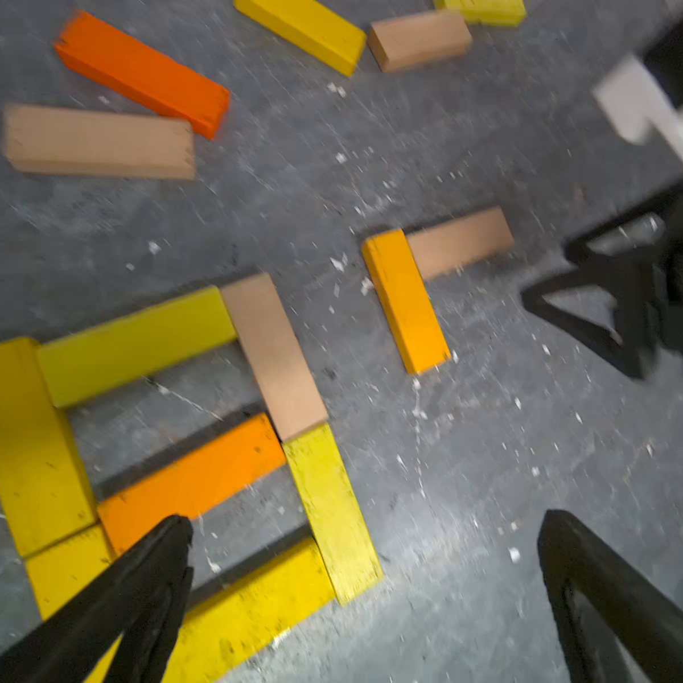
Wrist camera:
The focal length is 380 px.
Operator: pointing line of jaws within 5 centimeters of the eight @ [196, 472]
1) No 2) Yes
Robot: 1
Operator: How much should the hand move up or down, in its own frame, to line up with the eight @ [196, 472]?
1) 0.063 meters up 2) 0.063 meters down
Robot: 2
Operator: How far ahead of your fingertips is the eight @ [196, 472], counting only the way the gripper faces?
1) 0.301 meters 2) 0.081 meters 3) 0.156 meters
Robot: 2
